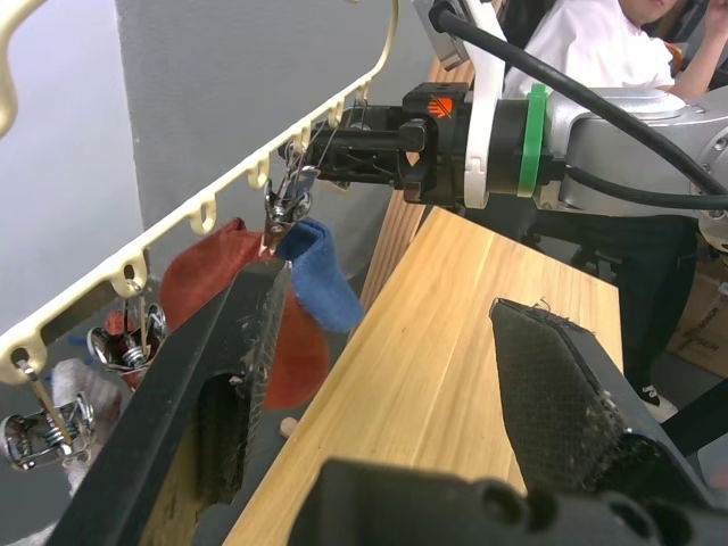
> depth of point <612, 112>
18.9 cm.
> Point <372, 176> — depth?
24.1 cm.
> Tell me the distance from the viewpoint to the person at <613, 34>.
101.7 cm.
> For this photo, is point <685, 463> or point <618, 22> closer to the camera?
Point <685, 463>.
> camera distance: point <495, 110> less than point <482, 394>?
Yes.
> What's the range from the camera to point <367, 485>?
5.3 cm.
